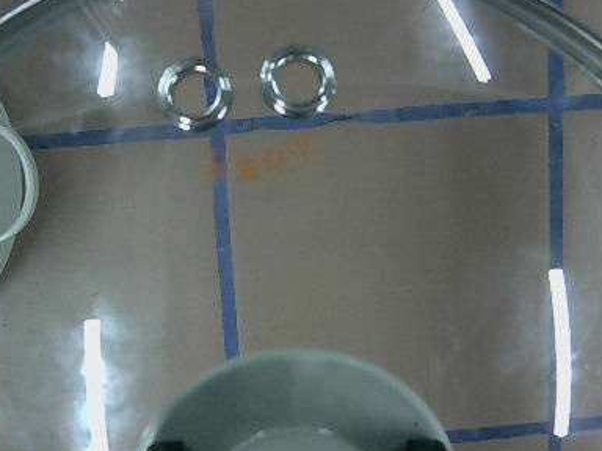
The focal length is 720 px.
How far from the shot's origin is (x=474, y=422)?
1.776ft

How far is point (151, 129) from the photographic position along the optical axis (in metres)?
0.482

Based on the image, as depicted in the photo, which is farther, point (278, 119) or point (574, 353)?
point (574, 353)

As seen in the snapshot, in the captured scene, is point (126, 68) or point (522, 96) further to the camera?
point (522, 96)

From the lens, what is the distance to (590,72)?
0.185 m

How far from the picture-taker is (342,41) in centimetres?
46.8

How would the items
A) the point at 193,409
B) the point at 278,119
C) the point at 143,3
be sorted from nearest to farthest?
1. the point at 193,409
2. the point at 143,3
3. the point at 278,119

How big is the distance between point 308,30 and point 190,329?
8.63 inches

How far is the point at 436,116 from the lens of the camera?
0.504 m

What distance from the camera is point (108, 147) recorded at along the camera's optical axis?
482 mm

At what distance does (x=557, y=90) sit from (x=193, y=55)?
9.84 inches

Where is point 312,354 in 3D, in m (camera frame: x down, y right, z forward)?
(0.027, 0.002, 0.152)

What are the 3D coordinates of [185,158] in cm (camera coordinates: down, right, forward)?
(-4.5, -7.9, 48.9)

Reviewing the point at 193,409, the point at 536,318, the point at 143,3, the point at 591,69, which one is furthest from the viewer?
the point at 536,318

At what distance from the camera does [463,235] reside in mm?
519

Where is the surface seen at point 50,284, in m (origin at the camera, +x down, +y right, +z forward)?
(0.041, -0.173, 0.492)

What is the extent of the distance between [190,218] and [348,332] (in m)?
0.139

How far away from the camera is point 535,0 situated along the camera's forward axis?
0.178m

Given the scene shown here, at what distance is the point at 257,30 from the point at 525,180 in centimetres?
21.4

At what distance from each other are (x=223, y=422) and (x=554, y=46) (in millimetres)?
122

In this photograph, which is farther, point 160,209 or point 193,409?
point 160,209

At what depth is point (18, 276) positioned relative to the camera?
48.8 centimetres

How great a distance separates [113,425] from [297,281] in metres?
0.166
